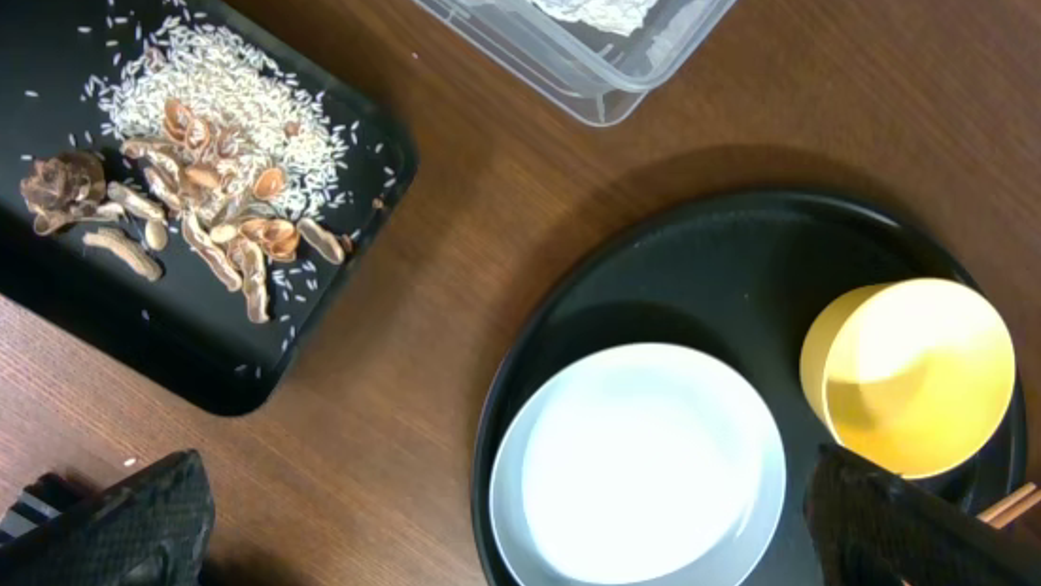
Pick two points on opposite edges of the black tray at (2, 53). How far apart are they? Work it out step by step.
Actual span ≈ 19.5 cm
Opposite edges: (30, 307), (226, 7)
Span in the image = sqrt((226 - 30)^2 + (307 - 7)^2) = 358 px
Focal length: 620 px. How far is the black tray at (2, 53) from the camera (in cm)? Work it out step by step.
Distance = focal length * actual span / span in the image = 620 * 19.5 / 358 = 33.8 cm
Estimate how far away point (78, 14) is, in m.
0.329
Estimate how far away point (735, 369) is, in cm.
39.4
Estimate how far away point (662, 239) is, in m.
0.379
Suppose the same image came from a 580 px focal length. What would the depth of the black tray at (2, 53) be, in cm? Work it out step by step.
Distance = focal length * actual span / span in the image = 580 * 19.5 / 358 = 31.6 cm
